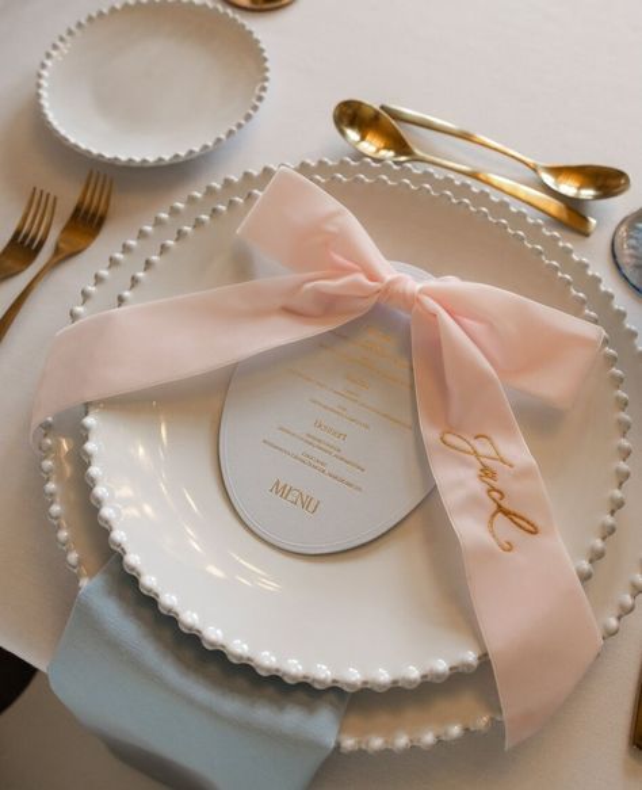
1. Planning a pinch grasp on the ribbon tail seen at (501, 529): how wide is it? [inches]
1.7
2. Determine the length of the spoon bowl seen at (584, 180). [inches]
2.2
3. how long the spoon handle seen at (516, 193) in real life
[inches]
4.5
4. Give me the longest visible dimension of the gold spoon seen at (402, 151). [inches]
6.7
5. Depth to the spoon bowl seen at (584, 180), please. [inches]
25.5
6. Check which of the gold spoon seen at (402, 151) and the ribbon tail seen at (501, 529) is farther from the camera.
gold spoon
